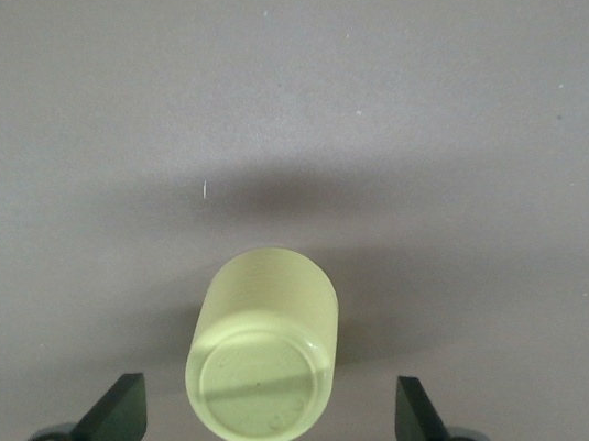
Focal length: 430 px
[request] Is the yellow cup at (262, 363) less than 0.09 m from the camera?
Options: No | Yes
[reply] No
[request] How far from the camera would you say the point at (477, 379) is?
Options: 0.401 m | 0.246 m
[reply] 0.246 m
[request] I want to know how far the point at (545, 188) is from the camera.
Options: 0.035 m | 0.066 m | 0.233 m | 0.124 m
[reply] 0.233 m
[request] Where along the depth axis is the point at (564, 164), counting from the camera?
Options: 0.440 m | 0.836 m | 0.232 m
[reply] 0.232 m
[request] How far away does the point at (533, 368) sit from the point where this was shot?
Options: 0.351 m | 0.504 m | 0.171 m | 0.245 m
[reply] 0.245 m
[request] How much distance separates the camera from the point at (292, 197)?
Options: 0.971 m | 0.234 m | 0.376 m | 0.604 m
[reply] 0.234 m
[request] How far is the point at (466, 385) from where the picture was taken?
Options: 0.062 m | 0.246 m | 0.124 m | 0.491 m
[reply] 0.246 m
